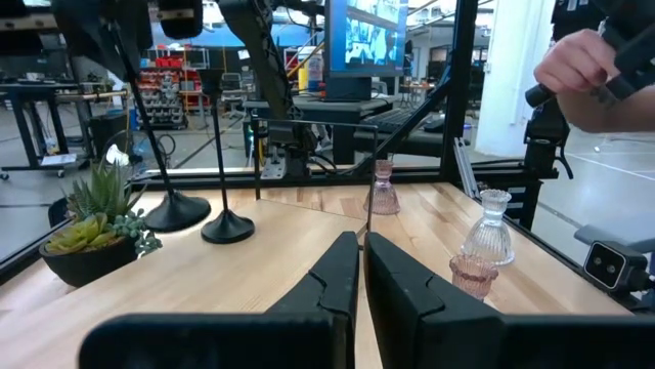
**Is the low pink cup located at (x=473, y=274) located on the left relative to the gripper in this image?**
No.

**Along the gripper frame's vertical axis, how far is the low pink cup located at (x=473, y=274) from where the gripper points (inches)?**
down: 4.9

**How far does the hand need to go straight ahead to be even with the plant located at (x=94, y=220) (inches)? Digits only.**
10.4

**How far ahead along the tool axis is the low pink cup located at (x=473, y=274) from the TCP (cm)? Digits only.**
16.3

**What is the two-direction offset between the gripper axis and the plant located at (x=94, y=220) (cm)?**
left: 29.8, then down: 11.9

